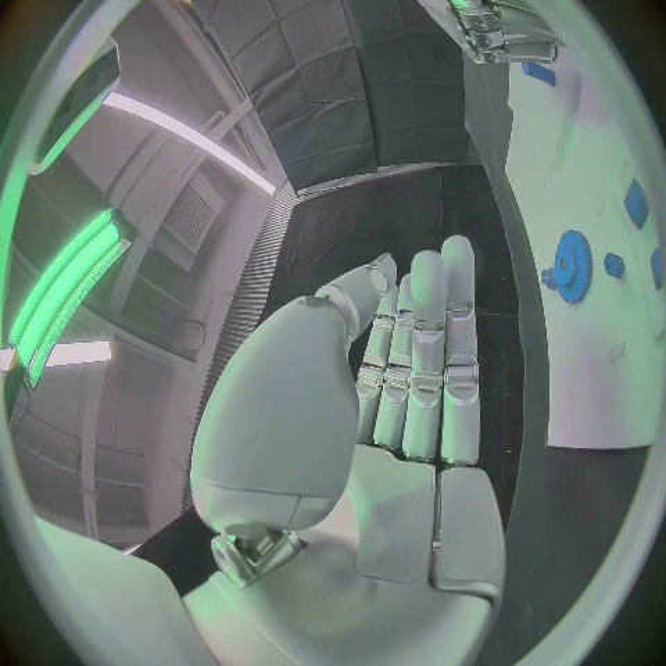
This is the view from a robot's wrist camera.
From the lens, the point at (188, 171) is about 102.1 centimetres away.
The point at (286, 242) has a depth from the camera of 121.0 centimetres.
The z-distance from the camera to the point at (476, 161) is 77.7 centimetres.
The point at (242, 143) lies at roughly 181.1 centimetres from the camera.
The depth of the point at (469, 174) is 77.7 centimetres.
